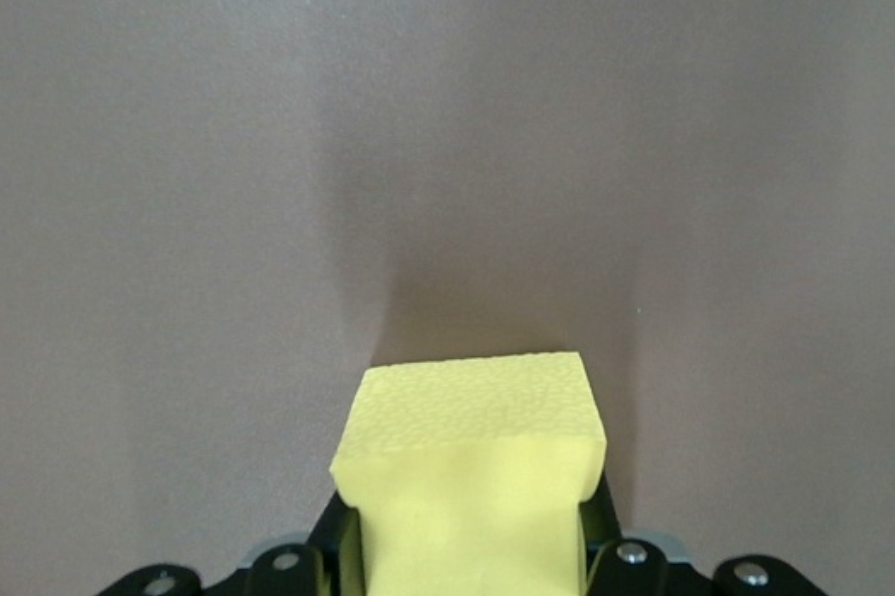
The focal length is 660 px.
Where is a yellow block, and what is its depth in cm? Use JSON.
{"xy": [467, 462], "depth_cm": 13.1}
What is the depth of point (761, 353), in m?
0.199
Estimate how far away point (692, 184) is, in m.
0.189
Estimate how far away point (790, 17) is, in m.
0.183
